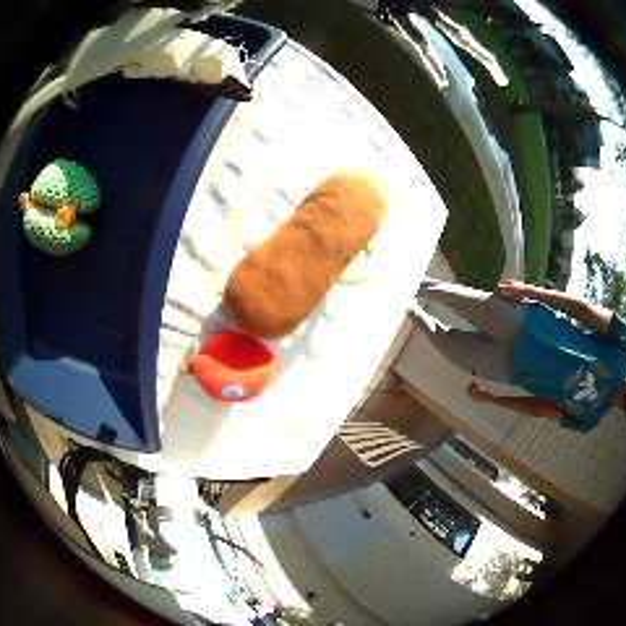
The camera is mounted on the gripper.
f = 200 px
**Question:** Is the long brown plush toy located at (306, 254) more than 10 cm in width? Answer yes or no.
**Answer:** No.

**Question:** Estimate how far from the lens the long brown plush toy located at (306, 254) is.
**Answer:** Roughly 16.2 cm.

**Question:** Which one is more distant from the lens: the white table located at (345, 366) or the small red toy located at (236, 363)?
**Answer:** The white table.

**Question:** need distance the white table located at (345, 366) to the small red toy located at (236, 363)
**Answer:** Roughly 21.0 cm.

